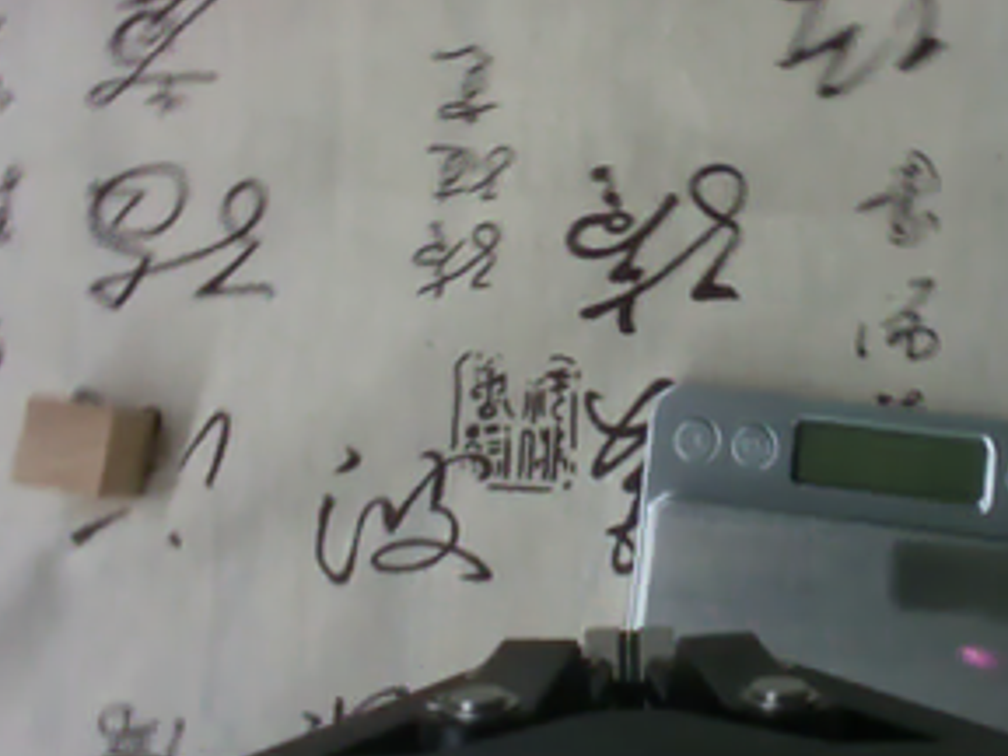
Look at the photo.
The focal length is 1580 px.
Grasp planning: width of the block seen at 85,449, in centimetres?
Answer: Maybe 1.9 cm.
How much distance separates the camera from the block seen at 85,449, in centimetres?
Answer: The camera is 33.2 cm from the block seen at 85,449.
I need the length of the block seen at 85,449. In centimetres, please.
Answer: Maybe 2.8 cm.
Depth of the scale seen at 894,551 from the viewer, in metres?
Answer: I'd estimate 0.334 m.
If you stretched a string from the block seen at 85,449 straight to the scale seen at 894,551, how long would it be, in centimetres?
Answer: 17.1 cm or so.
